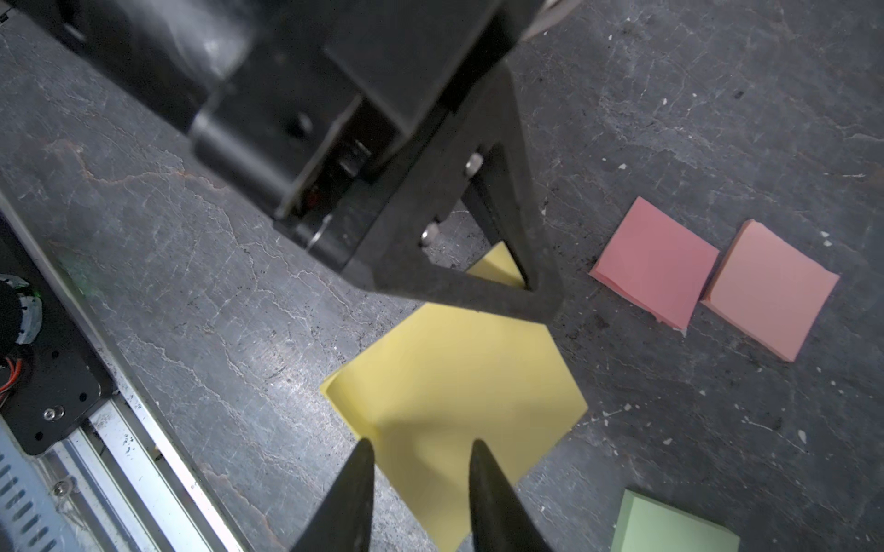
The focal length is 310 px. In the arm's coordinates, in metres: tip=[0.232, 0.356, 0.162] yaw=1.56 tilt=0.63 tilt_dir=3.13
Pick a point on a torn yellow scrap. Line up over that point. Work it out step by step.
Torn yellow scrap: pixel (464, 376)
Spot straight below the gripper: (427, 445)
Gap right in the picture ≈ 0.013 m
Gap up in the picture ≈ 0.020 m
Picture right, in the arm's axes = (cos(yaw), sin(yaw)) = (cos(1.56), sin(1.56)) = (0.011, 1.000)
Picture up, in the arm's axes = (-sin(yaw), cos(yaw)) = (-1.000, 0.011)
Move = gap right * picture right + gap up * picture up = 0.013 * (0.011, 1.000) + 0.020 * (-1.000, 0.011) = (-0.020, 0.013) m
Goal = tip + move = (0.232, 0.356) + (-0.020, 0.013) = (0.212, 0.369) m
Distance to move = sqrt((-0.020)^2 + 0.013^2) = 0.024 m
Lined up before moving (within 0.02 m)? 0.024 >= 0.02, so no
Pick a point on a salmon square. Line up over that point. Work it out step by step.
Salmon square: pixel (655, 263)
Spot straight below the gripper: (427, 445)
Gap right in the picture ≈ 0.185 m
Gap up in the picture ≈ 0.087 m
Picture right, in the arm's axes = (cos(yaw), sin(yaw)) = (cos(1.56), sin(1.56)) = (0.011, 1.000)
Picture up, in the arm's axes = (-sin(yaw), cos(yaw)) = (-1.000, 0.011)
Move = gap right * picture right + gap up * picture up = 0.185 * (0.011, 1.000) + 0.087 * (-1.000, 0.011) = (-0.085, 0.186) m
Goal = tip + move = (0.232, 0.356) + (-0.085, 0.186) = (0.147, 0.542) m
Distance to move = sqrt((-0.085)^2 + 0.186^2) = 0.205 m
Lined up before moving (within 0.02 m)? 0.205 >= 0.02, so no
